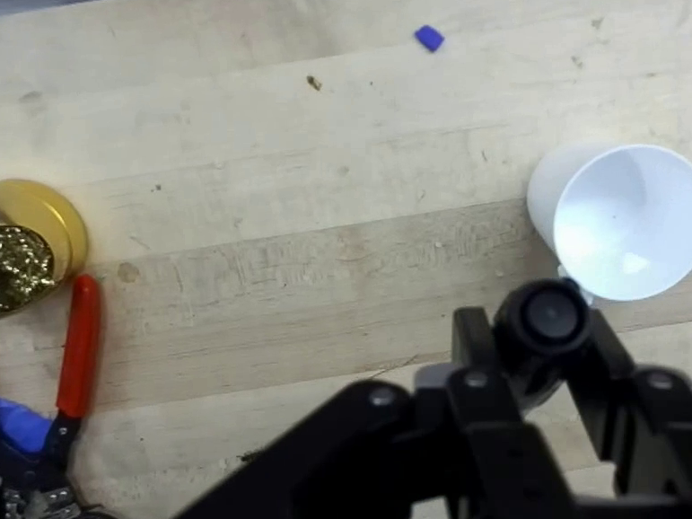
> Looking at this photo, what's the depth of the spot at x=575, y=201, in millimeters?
around 362 mm
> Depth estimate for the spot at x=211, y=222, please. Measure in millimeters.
around 386 mm
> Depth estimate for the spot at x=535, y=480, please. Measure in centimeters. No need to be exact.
around 9 cm
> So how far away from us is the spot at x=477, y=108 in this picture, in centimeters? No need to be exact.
around 36 cm
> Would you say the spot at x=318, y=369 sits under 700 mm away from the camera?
yes
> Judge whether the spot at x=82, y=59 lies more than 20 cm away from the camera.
yes
